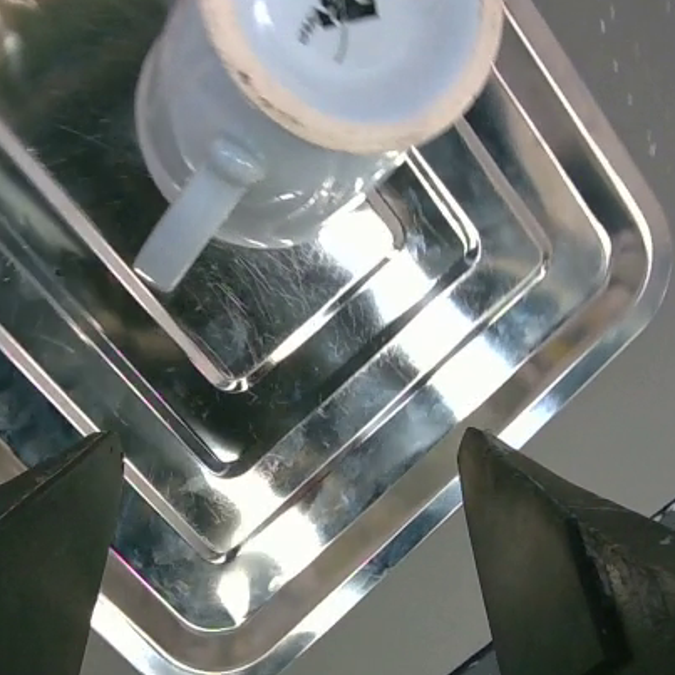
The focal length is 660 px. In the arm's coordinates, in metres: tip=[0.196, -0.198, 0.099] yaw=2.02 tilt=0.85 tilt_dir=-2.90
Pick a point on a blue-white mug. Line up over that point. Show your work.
Blue-white mug: at (325, 62)
Spot straight below the gripper: (236, 408)
Error right in the image ≈ 0.007 m
Error up in the image ≈ 0.083 m
Image right, in the arm's axes = (cos(yaw), sin(yaw)) = (cos(2.02), sin(2.02)) = (-0.434, 0.901)
Image up, in the arm's axes = (-sin(yaw), cos(yaw)) = (-0.901, -0.434)
Move = error right × image right + error up × image up = 0.007 × (-0.434, 0.901) + 0.083 × (-0.901, -0.434) = (-0.078, -0.030) m
Goal = tip + move = (0.196, -0.198) + (-0.078, -0.030) = (0.118, -0.228) m
Distance to move = √((-0.078)² + (-0.030)²) = 0.084 m
Lined up before the move (within 0.02 m)? 0.084 ≥ 0.02, so no
